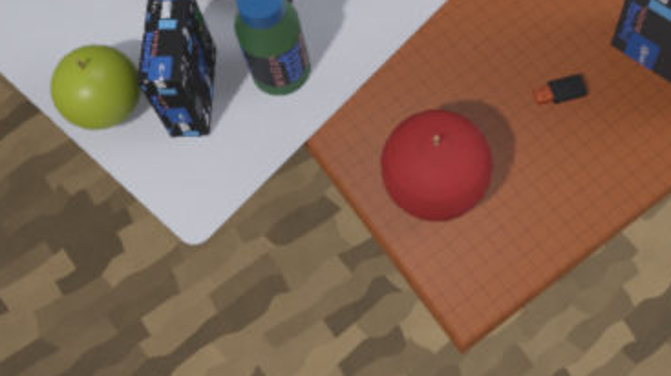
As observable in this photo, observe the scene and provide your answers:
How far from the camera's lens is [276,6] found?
60.5 cm

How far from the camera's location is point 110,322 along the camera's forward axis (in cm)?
153.9

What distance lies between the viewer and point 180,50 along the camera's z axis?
2.003 ft

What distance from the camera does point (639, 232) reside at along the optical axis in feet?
4.92

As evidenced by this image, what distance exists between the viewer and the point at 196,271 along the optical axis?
5.100ft

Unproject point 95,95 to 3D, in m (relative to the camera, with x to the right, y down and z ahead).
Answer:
(-0.161, -0.064, 0.646)

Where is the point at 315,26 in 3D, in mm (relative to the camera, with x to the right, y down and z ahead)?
(-15, -124, 708)

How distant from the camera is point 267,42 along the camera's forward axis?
623 mm

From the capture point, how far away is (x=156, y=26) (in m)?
0.62

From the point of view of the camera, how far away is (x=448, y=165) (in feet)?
1.92

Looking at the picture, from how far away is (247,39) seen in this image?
0.62 metres
